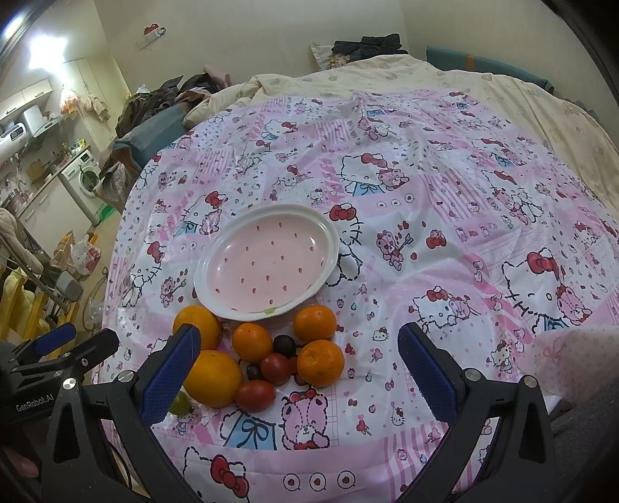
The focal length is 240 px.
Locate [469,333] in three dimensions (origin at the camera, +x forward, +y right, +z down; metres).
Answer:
(0.182, 0.166, 0.074)

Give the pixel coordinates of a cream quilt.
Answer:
(503, 89)

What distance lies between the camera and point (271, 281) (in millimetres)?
306

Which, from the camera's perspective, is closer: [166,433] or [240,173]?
[166,433]

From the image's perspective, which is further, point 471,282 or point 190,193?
point 190,193

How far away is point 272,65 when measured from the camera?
1.178 m

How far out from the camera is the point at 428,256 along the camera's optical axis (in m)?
0.265

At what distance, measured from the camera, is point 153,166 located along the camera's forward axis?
50.9 centimetres

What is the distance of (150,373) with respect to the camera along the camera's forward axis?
6.6cm

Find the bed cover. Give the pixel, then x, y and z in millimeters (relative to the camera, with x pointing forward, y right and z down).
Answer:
[444, 231], at (271, 189, -34)

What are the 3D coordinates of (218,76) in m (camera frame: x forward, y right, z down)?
(1.040, -0.479, -1.065)

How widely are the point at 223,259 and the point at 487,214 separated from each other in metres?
0.393

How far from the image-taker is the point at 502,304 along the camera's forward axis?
18.5 centimetres

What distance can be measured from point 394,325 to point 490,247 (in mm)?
172

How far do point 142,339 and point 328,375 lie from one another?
256 mm

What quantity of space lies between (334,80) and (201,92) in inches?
25.63

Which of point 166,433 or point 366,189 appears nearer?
point 166,433

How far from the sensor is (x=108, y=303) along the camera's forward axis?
0.378 metres

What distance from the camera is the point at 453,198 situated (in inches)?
11.53
